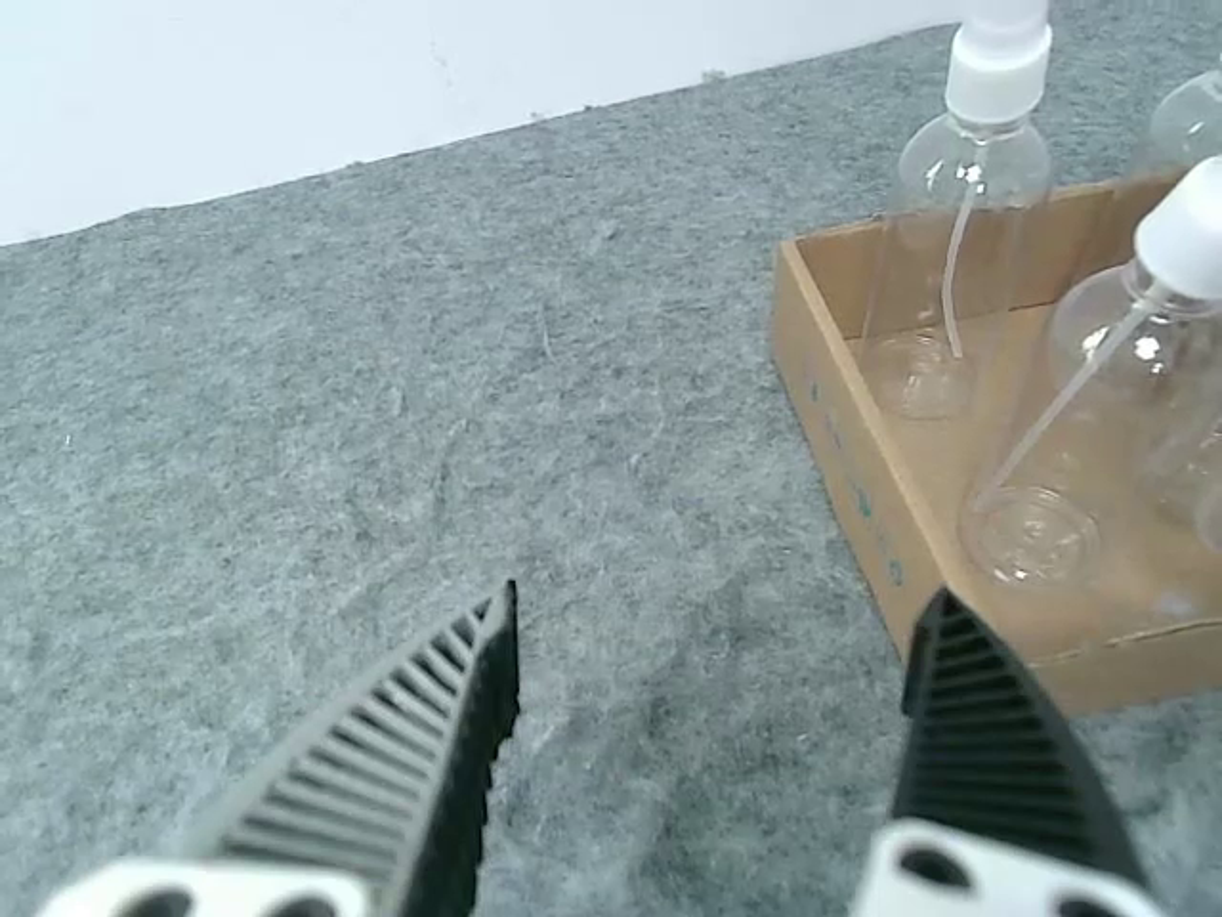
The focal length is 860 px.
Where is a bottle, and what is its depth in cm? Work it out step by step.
Location: (974, 176)
Edge pixels: (896, 183), (1024, 223)
Apparent size = √((1024 - 896)² + (223 - 183)²) = 134 px
Actual size ≈ 3.8 cm
Distance = focal length · actual size / apparent size = 860 · 3.8 / 134 = 24.4 cm
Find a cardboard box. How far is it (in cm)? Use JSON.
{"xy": [1121, 640], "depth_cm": 20.2}
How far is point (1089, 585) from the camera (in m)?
0.252
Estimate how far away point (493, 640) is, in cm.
11.1
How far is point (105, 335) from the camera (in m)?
0.385
